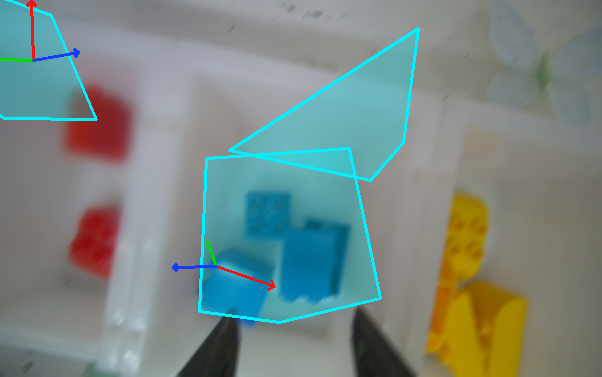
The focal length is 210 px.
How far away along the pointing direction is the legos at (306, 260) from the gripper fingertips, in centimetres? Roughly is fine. 5 centimeters
